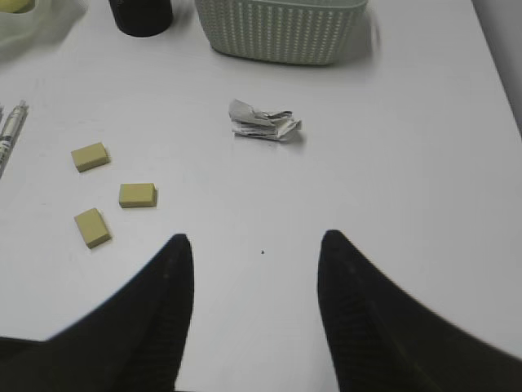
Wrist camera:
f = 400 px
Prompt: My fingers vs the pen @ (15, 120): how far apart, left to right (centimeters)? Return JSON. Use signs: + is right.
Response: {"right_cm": -25.1}

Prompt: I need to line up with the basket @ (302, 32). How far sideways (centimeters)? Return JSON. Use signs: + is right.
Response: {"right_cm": 5.5}

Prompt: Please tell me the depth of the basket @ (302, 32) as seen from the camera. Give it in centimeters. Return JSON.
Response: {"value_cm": 44.1}

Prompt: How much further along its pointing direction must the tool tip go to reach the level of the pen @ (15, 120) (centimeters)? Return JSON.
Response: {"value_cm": 32.1}

